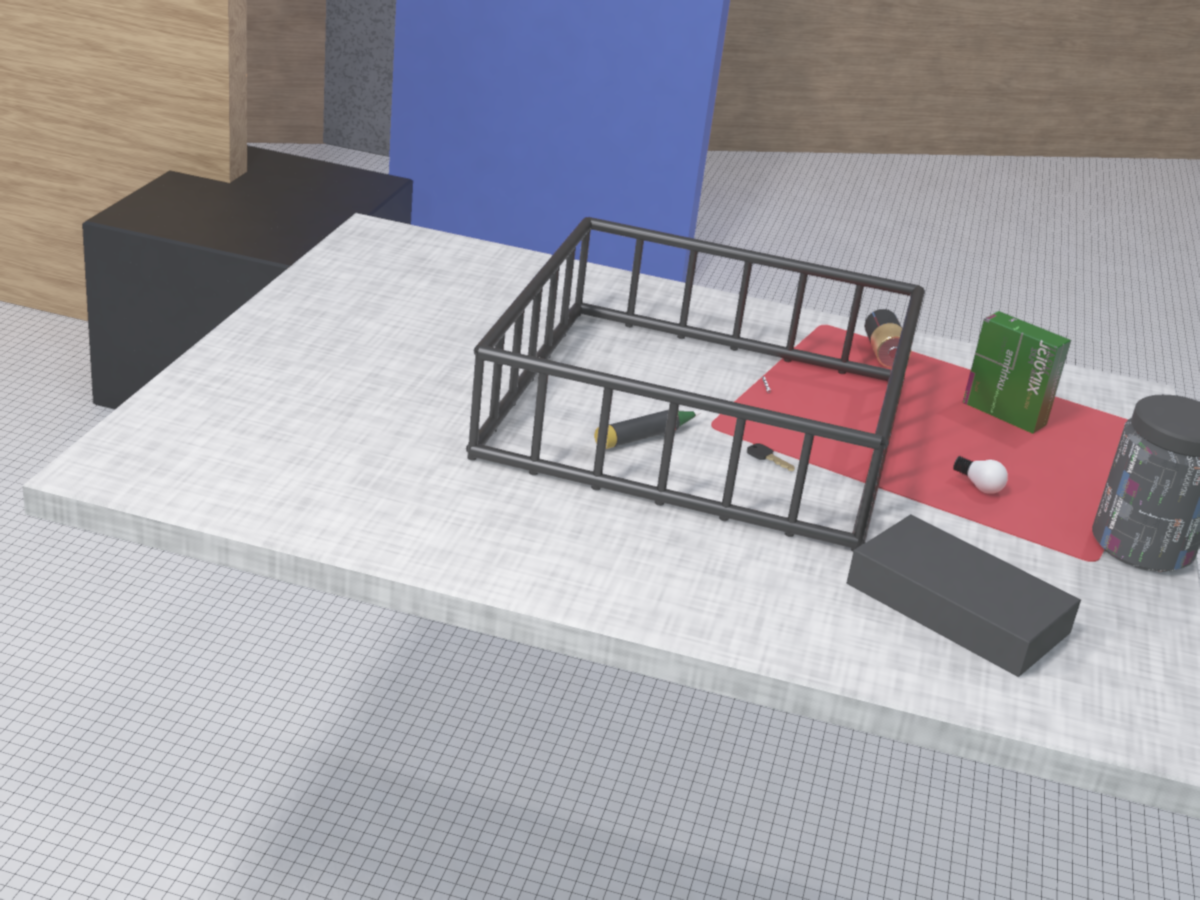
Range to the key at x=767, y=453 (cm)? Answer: 127 centimetres.
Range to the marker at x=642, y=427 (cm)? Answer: 126 centimetres.
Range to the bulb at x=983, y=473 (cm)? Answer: 125 centimetres.
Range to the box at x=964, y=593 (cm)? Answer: 108 centimetres.
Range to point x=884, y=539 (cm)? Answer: 113 centimetres.
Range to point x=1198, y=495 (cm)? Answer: 115 centimetres.
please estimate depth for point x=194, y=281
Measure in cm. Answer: 235 centimetres.
